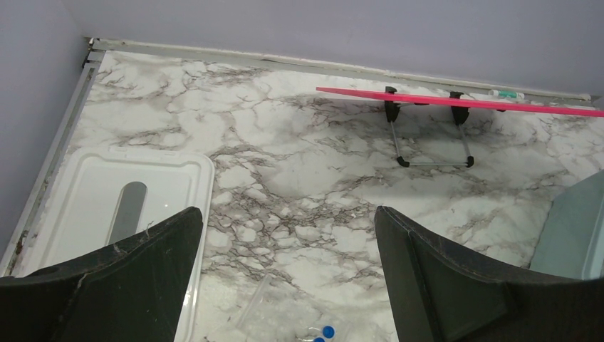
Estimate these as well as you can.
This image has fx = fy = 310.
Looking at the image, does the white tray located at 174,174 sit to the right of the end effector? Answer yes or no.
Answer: No
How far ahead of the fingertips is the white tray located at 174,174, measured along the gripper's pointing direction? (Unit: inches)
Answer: 8.9 inches or so.
